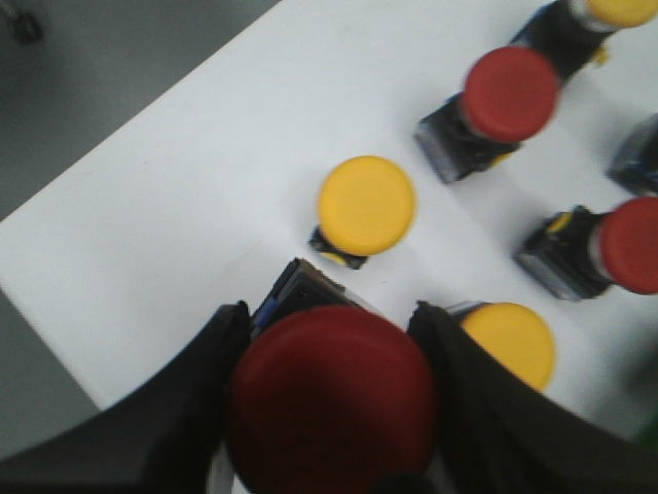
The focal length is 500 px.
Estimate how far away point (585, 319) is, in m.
0.27
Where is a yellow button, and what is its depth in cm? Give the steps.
Location: (366, 203)
Edge pixels: (366, 156), (366, 255)
Size in the image = 255 - 156 = 99 px
Actual size ~ 3.7 cm
Depth = focal length * actual size / size in the image = 500 * 3.7 / 99 = 18.7 cm
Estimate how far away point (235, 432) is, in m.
0.09
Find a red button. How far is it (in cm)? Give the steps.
Location: (510, 93)
Edge pixels: (485, 135), (535, 51)
Size in the image = sqrt((535 - 485)**2 + (135 - 51)**2) = 98 px
Actual size ~ 3.9 cm
Depth = focal length * actual size / size in the image = 500 * 3.9 / 98 = 19.9 cm
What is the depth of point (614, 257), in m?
0.19
